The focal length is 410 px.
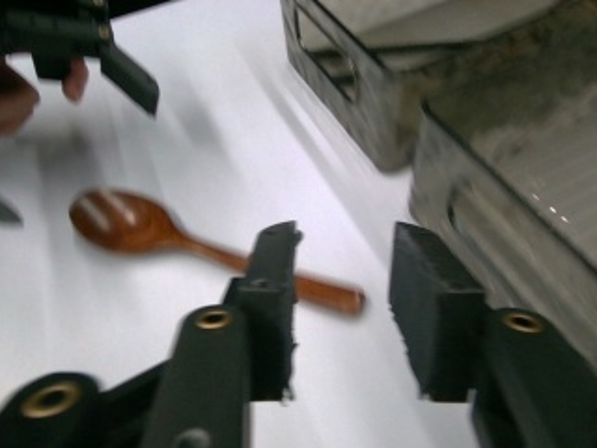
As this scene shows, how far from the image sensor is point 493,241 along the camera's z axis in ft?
0.550

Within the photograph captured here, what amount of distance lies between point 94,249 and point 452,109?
22.4cm

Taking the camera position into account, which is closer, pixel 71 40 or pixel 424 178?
pixel 424 178

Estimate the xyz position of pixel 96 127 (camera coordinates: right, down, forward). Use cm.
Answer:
(-15.8, -7.5, 31.7)

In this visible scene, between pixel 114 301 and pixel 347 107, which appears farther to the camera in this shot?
pixel 347 107

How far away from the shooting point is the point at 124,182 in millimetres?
278

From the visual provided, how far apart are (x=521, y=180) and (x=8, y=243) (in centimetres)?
32.0

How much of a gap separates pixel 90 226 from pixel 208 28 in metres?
0.239

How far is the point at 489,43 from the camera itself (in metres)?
0.199

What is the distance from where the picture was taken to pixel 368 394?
0.590 ft

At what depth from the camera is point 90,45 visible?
227mm

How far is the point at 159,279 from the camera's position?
9.03 inches

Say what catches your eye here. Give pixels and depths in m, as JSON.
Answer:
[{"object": "spoon", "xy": [127, 224], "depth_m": 0.234}]

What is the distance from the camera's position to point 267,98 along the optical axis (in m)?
0.311

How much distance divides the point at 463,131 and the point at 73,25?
8.92 inches

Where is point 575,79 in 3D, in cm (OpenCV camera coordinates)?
(16.6, -8.7, 24.0)

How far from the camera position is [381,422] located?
173mm

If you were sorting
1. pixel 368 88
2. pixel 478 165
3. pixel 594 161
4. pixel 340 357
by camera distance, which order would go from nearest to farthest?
1. pixel 478 165
2. pixel 340 357
3. pixel 368 88
4. pixel 594 161
